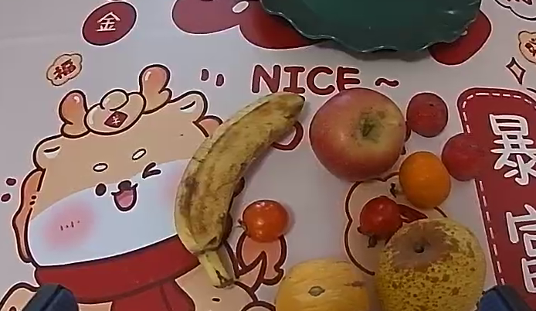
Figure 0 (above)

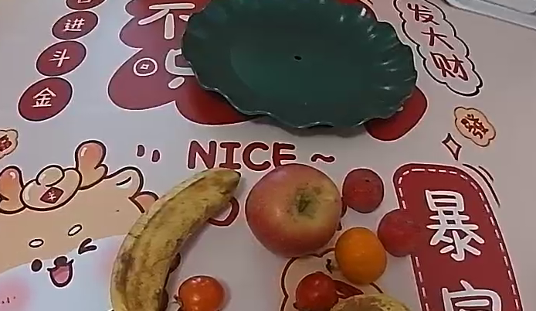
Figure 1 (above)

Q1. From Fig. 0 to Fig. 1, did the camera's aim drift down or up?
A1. Up

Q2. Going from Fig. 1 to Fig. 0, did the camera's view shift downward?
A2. Yes

